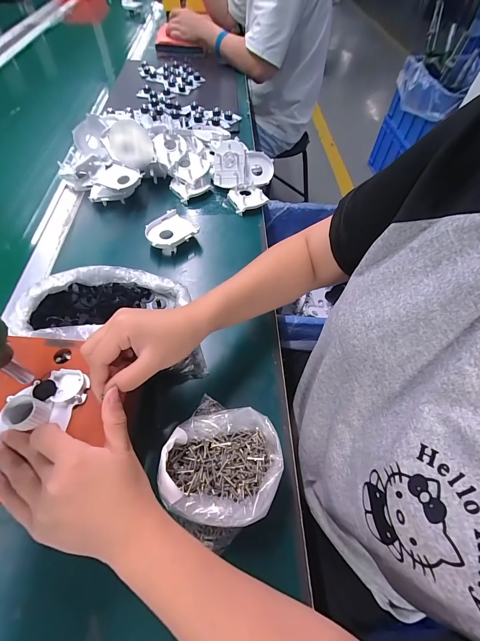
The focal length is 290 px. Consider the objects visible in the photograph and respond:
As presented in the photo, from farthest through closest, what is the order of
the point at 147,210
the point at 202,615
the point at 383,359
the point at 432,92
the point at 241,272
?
1. the point at 432,92
2. the point at 147,210
3. the point at 241,272
4. the point at 383,359
5. the point at 202,615

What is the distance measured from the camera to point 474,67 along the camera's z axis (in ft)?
3.945

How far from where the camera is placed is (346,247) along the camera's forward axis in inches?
12.64

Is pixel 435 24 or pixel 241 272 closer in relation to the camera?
pixel 241 272

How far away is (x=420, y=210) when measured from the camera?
22.8cm

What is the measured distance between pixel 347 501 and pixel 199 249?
41.0 centimetres

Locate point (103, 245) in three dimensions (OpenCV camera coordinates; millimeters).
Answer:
(-246, -135, 517)

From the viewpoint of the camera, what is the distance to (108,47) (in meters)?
1.357

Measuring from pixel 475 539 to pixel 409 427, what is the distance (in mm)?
67

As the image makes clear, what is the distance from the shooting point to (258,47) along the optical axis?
81.4 centimetres

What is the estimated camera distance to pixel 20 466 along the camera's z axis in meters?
0.232

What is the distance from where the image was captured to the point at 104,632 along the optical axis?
0.245 m

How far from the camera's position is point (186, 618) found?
18.9 centimetres

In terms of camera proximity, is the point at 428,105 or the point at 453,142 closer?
the point at 453,142

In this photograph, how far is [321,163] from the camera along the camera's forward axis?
134.5 cm

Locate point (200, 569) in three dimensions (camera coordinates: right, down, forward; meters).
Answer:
(-0.028, 0.177, 0.205)

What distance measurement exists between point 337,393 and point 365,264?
132 millimetres

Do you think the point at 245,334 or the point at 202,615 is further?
the point at 245,334

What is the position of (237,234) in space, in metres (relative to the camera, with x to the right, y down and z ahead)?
(-0.004, -0.156, 0.519)

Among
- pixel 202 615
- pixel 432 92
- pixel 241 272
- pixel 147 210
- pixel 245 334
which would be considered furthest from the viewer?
pixel 432 92

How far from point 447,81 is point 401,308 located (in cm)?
161.6

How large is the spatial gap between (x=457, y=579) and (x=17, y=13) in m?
2.073

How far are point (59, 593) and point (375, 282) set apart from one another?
1.288 ft
